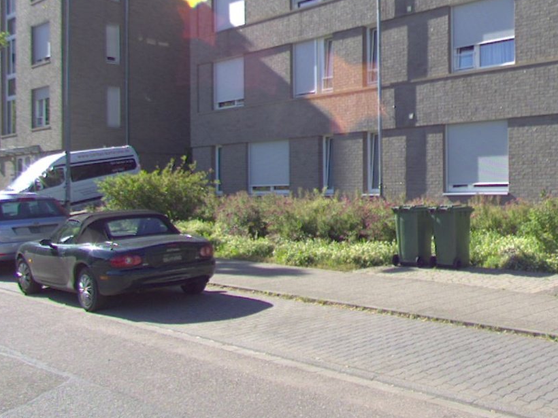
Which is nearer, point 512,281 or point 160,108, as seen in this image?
point 512,281

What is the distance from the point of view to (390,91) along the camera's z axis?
18.9 m

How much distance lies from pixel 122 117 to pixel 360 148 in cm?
1647

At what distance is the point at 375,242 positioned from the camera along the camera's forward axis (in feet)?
46.7

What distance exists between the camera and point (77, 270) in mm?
9732

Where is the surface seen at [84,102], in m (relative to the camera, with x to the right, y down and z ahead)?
(-8.39, -4.59, 32.21)

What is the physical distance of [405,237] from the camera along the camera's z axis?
11.5m

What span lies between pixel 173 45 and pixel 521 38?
2249cm

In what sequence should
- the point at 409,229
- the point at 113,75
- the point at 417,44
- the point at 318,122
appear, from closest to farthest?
the point at 409,229 < the point at 417,44 < the point at 318,122 < the point at 113,75

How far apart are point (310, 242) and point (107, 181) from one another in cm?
1064

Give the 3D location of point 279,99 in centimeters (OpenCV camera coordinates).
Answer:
(7, -358, 2306)

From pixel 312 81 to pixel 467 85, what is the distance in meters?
6.42

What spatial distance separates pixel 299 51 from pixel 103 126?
43.9 feet

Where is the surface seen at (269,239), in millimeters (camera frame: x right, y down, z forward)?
(-156, 632, 14778)

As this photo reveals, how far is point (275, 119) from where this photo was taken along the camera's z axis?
2314 cm

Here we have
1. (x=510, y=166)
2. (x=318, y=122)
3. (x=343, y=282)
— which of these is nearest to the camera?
(x=343, y=282)

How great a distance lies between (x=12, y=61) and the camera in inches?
1459

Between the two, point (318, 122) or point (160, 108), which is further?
point (160, 108)

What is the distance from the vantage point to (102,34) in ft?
107

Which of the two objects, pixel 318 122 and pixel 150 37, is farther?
pixel 150 37

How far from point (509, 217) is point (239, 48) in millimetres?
14373

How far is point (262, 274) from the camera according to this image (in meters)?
11.6

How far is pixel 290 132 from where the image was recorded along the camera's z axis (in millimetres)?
22520
